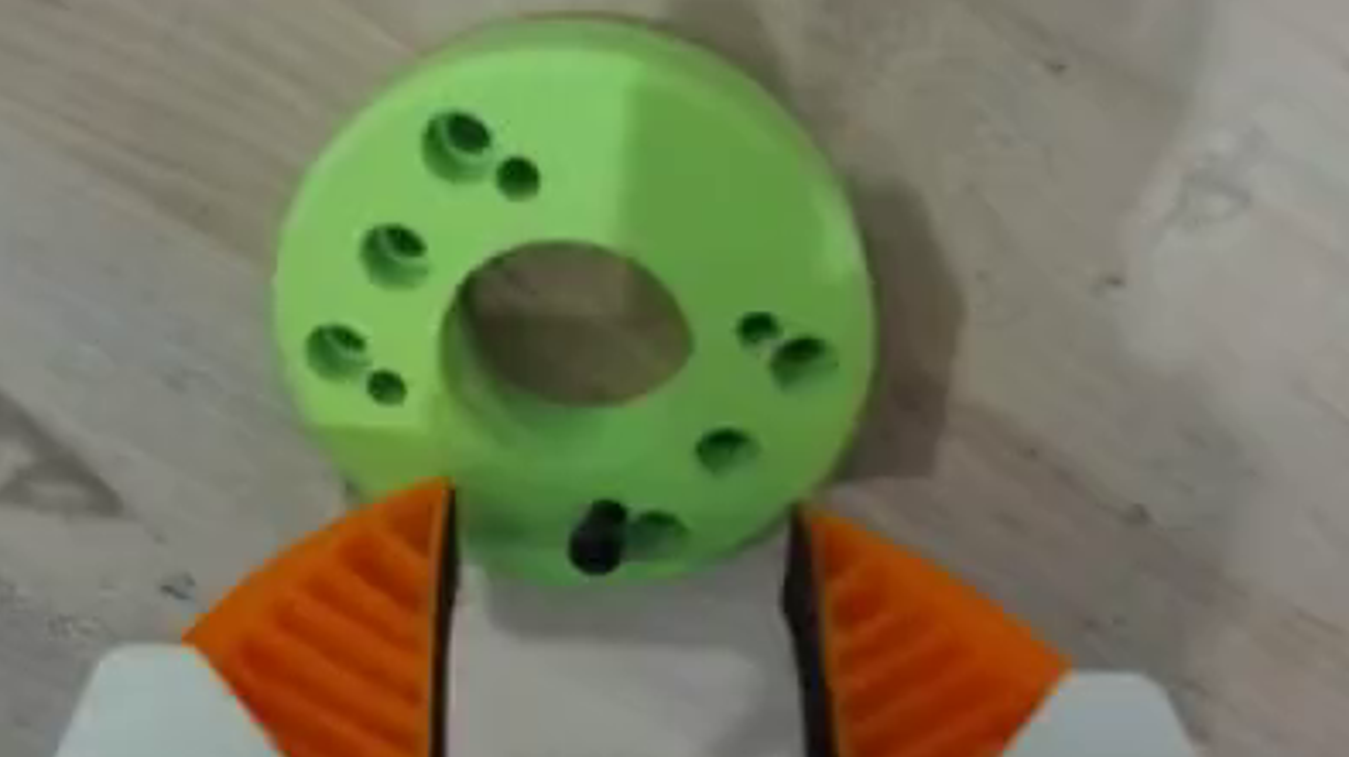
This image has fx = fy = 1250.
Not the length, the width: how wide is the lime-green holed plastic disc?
The lime-green holed plastic disc is roughly 9.0 centimetres across.
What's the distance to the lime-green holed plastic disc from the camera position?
Looking through the camera, the lime-green holed plastic disc is about 18.5 centimetres away.
